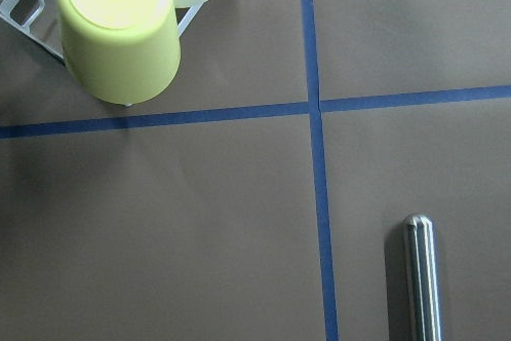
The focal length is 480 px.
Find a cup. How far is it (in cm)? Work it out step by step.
Position in the image: (114, 0)
Opposite edges: (60, 34), (175, 19)
Apparent size = √((175 - 60)² + (34 - 19)²) = 116 px
Actual size ≈ 6.2 cm
Depth = focal length × actual size / apparent size = 480 × 6.2 / 116 = 25.7 cm
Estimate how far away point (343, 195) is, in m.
0.39
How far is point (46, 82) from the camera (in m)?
0.40
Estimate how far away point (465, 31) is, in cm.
38.3
